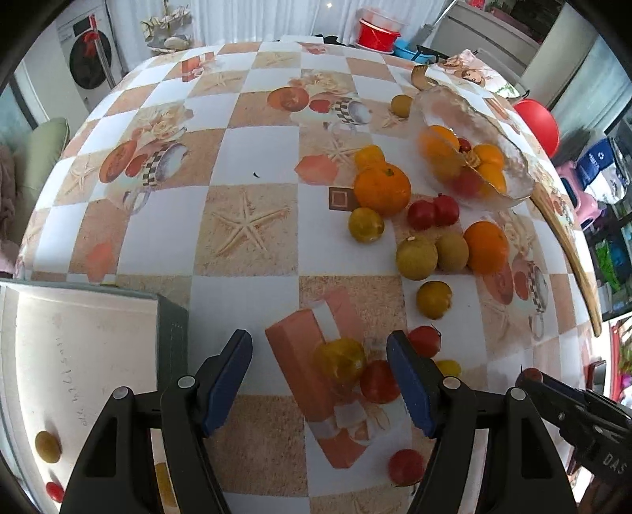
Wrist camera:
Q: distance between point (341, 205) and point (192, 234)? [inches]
3.9 inches or so.
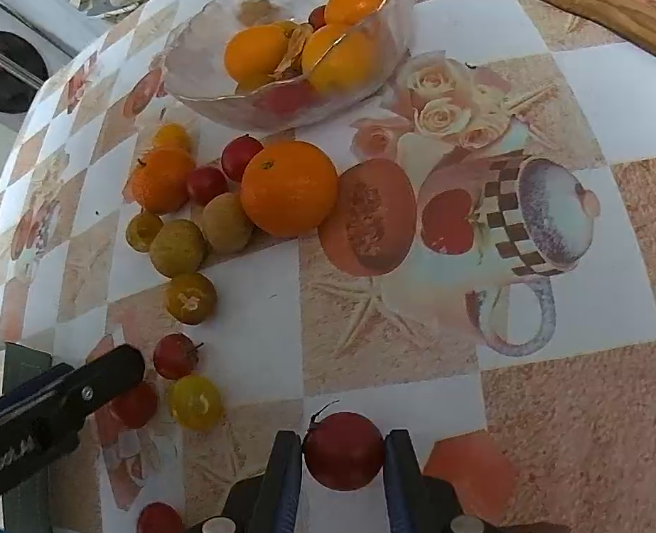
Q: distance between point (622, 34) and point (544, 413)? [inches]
6.8 inches or so.
